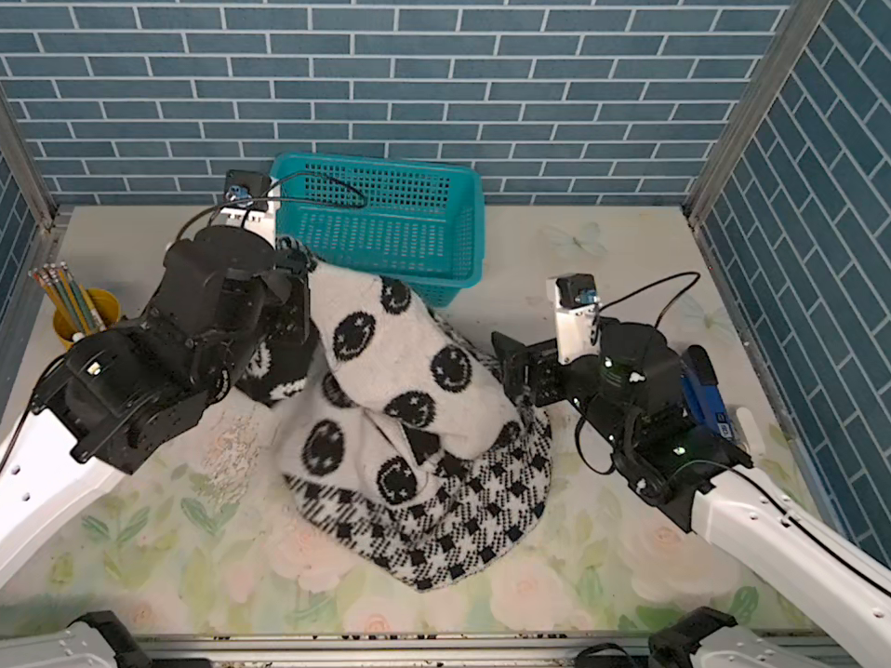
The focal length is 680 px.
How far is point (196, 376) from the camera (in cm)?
46.0
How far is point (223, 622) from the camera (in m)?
0.80
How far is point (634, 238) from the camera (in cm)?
121.8
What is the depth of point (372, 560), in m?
0.81
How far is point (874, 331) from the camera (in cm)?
85.5
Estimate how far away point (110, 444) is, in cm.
41.5
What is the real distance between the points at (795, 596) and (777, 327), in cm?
65.9
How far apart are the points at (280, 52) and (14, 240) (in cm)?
56.7
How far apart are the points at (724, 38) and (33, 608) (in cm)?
121.1
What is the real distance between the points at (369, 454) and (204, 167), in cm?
59.5
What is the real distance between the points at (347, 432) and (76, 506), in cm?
45.8
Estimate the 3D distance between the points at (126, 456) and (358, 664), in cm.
50.5
